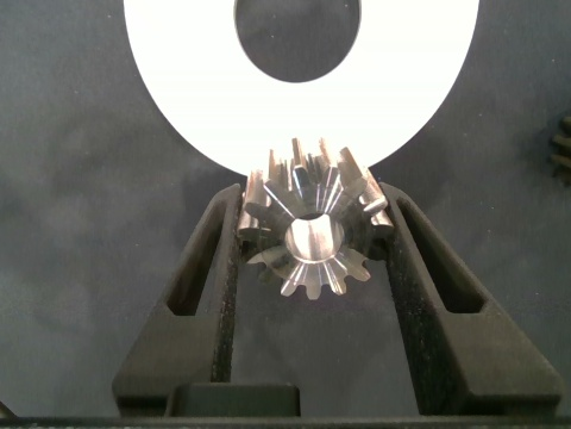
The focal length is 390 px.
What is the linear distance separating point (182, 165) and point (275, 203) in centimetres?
9.3

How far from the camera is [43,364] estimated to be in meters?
0.231

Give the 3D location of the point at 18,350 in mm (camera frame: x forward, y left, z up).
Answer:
(227, 163, -83)

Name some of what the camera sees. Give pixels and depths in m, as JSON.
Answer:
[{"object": "small silvery toothed gear", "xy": [305, 238], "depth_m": 0.107}, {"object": "flat white disc", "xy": [171, 82], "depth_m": 0.162}]

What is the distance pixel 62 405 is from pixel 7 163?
16.0 cm

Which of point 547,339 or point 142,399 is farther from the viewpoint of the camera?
point 547,339

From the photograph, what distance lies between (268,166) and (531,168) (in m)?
0.134

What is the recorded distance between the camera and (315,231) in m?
0.107

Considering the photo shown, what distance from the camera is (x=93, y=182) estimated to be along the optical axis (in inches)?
7.33

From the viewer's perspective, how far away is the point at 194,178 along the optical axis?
0.183 meters

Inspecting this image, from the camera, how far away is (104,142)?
17.9 cm

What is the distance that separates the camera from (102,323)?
0.218 metres

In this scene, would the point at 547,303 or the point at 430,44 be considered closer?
the point at 430,44

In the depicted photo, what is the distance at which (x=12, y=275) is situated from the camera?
0.208 m

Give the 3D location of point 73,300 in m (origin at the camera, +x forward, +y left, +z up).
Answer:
(0.213, 0.120, -0.049)

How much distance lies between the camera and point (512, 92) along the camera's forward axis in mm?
166

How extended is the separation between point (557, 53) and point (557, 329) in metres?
0.139

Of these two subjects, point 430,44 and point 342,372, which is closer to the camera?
point 430,44
